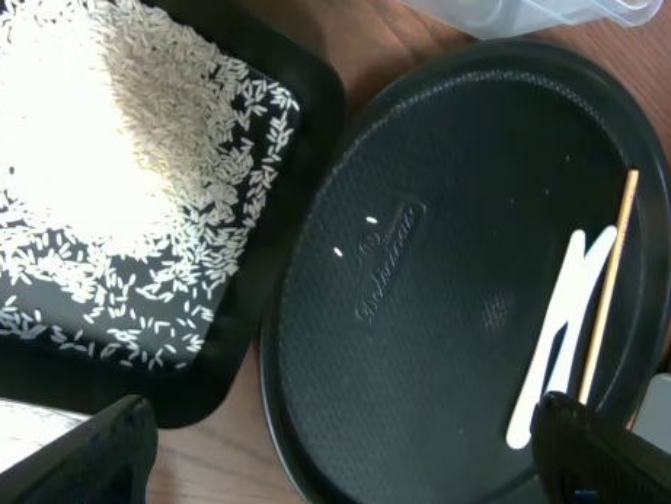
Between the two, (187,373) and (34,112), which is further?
(187,373)

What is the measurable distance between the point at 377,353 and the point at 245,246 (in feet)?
0.371

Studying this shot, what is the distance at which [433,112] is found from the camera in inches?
11.36

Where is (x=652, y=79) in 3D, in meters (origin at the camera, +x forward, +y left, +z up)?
(0.369, -0.254, 0.138)

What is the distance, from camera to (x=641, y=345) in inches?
16.14

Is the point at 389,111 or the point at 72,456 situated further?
the point at 389,111

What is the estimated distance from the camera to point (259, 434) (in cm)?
28.8

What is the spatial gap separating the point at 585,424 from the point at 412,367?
250 mm

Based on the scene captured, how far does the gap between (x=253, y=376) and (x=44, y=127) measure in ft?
0.550

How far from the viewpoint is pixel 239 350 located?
249 mm

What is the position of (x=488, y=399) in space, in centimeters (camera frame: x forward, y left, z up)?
(35.5, -11.6, -11.2)

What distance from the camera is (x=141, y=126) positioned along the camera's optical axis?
228 mm

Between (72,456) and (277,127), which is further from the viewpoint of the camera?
(277,127)

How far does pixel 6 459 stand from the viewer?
23.4 centimetres

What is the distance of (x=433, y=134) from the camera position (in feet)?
0.963

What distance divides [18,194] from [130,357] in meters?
0.094

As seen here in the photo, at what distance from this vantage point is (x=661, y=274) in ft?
1.300

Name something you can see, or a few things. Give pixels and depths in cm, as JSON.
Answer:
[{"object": "small black tray", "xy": [189, 392], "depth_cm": 24.6}]
